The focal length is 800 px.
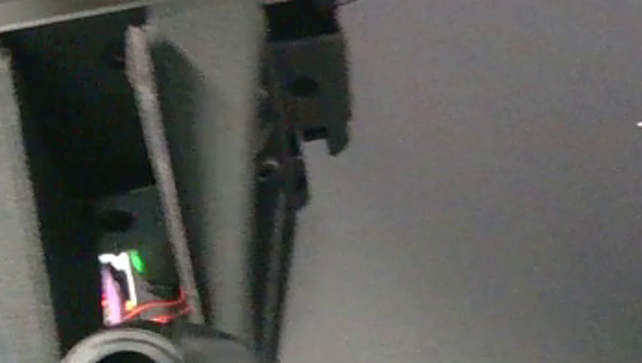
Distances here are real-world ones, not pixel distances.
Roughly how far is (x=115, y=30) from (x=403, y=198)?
1.519 feet

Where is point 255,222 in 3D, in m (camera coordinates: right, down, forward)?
(-0.011, 0.007, 0.146)

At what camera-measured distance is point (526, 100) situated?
0.629 meters

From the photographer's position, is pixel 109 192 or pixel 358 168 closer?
pixel 109 192

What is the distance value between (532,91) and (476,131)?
0.198 ft

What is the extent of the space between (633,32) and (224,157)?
591 mm

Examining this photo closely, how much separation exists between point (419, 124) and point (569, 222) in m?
0.153

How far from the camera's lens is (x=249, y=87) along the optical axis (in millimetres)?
144

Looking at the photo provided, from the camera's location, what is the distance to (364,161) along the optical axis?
2.071 feet

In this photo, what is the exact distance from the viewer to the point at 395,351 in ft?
1.706

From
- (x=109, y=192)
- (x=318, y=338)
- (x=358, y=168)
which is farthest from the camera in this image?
(x=358, y=168)

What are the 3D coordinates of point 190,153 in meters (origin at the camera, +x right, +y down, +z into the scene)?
(-0.022, -0.005, 0.140)

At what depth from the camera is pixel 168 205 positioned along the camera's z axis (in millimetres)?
136

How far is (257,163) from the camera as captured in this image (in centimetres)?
14.8

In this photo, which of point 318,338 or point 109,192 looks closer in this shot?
point 109,192

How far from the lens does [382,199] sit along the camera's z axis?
602mm

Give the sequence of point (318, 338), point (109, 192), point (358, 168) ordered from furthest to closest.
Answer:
point (358, 168) → point (318, 338) → point (109, 192)

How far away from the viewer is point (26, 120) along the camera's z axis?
0.145 metres

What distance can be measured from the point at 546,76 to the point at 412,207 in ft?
0.542

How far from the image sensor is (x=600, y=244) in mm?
527

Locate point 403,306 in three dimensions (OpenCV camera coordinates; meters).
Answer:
(0.056, 0.083, 0.538)

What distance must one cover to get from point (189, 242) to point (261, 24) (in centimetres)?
4.1

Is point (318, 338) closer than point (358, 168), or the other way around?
point (318, 338)
